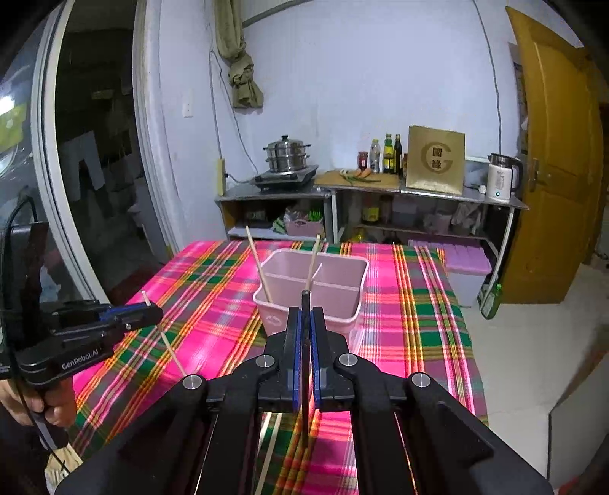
depth of point (479, 233)
Answer in cm.

121.0 cm.

Estimate depth: point (335, 322). Answer in cm.

27.0 cm.

Could you figure out which of point (379, 364) and point (289, 405) is farther away?

Point (379, 364).

Tell me if point (124, 282) is nearer to the camera than 340 cm. Answer yes or no.

Yes.

